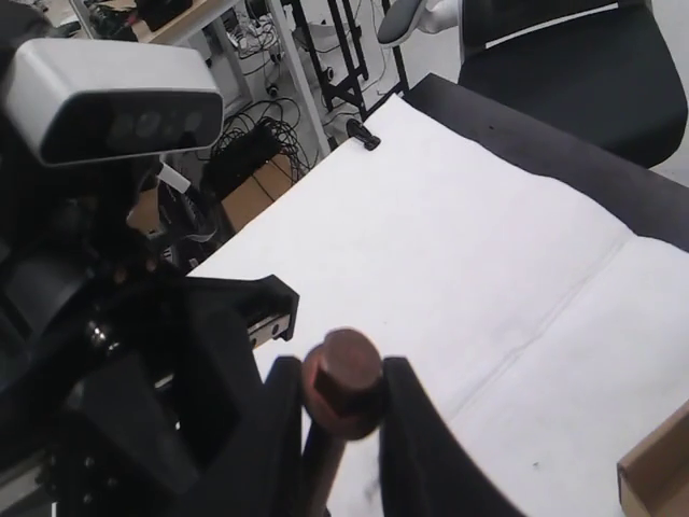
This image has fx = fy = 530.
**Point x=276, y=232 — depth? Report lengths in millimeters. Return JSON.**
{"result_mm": 651}

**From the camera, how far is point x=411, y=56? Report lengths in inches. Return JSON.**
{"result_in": 86.7}

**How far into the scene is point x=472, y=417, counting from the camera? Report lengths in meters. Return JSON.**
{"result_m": 0.409}

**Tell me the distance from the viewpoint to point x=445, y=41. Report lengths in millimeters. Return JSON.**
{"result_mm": 2189}

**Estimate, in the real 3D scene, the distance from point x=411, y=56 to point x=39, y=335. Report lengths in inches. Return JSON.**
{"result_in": 87.3}

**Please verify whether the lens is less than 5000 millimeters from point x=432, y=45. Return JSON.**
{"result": true}

